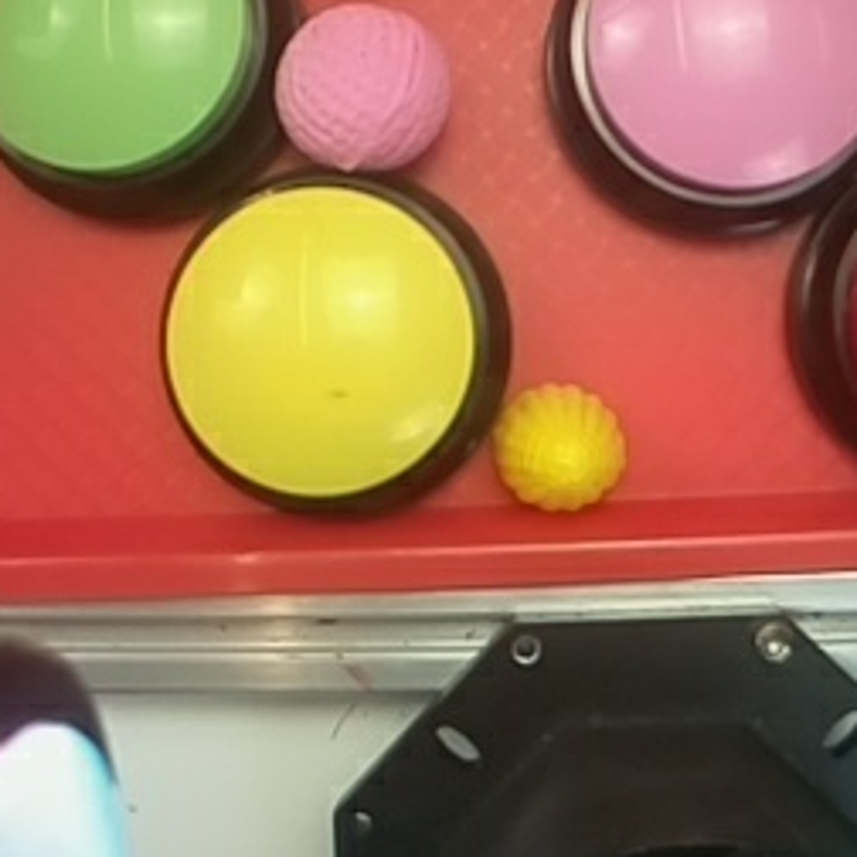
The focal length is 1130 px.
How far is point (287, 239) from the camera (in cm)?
25.5
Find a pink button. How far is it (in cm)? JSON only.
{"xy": [732, 45], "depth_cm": 26.0}
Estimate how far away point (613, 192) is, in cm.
28.2
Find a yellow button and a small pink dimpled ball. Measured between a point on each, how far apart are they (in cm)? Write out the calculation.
Yellow button: pixel (324, 334), depth ≈ 25.2 cm
Small pink dimpled ball: pixel (362, 86), depth ≈ 25.7 cm
Offset across the image ≈ 5.7 cm
Depth offset = 25.7 - 25.2 = 0.5 cm
Distance = sqrt(offset across the image^2 + depth offset^2) = sqrt(5.7^2 + 0.5^2) = 5.7 cm
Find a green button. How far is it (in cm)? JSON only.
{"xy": [113, 28], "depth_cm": 25.6}
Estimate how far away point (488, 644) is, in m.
0.277
